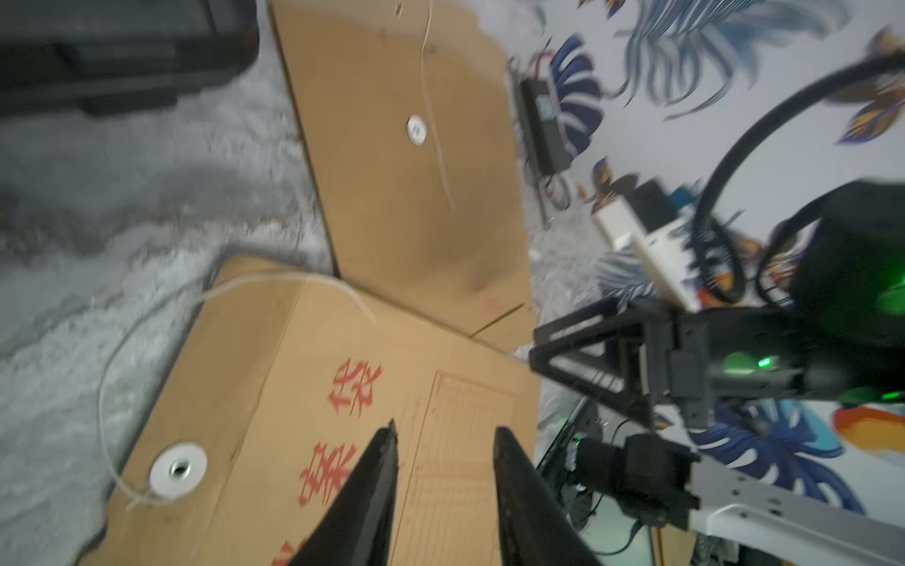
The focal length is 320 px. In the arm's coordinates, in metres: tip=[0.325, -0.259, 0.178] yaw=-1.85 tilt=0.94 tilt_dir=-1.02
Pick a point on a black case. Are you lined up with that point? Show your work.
Black case: at (102, 55)
Going straight down, the gripper lands at: (278, 380)
Offset right in the picture ≈ -0.092 m
Offset up in the picture ≈ 0.126 m
Picture right, in the arm's axes = (cos(yaw), sin(yaw)) = (cos(-1.85), sin(-1.85)) = (-0.276, -0.961)
Picture up, in the arm's axes = (-sin(yaw), cos(yaw)) = (0.961, -0.276)
Move = offset right * picture right + offset up * picture up = -0.092 * (-0.276, -0.961) + 0.126 * (0.961, -0.276) = (0.146, 0.054) m
Target = tip + move = (0.325, -0.259) + (0.146, 0.054) = (0.471, -0.205) m
Length of the move = sqrt(0.146^2 + 0.054^2) = 0.156 m
Lined up (within 0.02 m)? 0.156 >= 0.02, so no
